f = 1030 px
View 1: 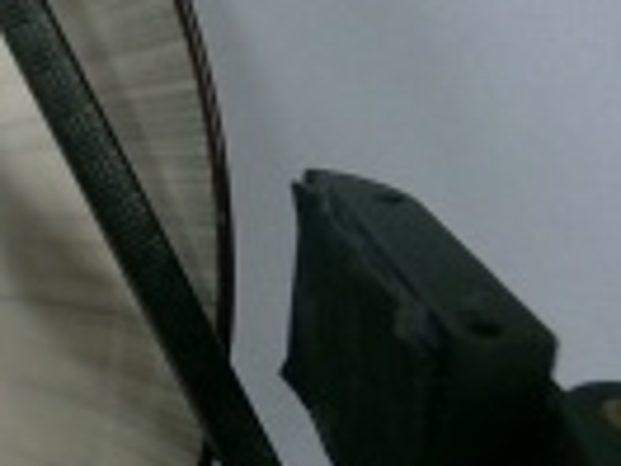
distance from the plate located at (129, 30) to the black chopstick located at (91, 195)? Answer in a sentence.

It's about 3.0 cm.

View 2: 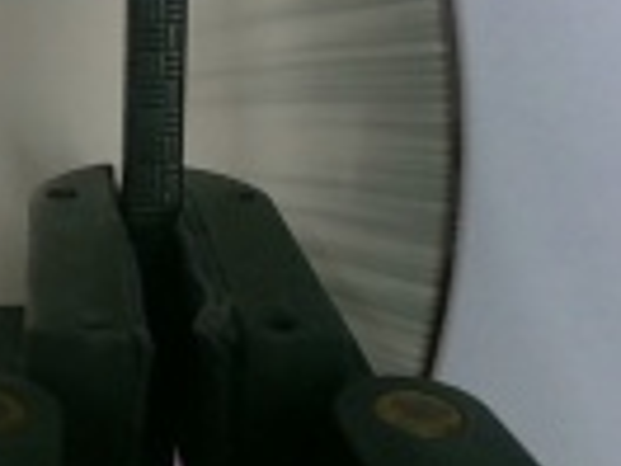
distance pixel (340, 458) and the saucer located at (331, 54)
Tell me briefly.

Estimated: 5.1 cm.

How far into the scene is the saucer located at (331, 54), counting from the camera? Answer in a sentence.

It's 11.0 cm away.

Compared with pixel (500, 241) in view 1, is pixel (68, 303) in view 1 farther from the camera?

Nope

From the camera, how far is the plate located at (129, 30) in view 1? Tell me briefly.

Approximately 11.0 cm.

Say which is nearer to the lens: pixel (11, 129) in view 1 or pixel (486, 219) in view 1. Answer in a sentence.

It's pixel (11, 129) in view 1.

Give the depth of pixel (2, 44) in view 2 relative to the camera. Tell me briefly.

Looks like 11.1 cm.

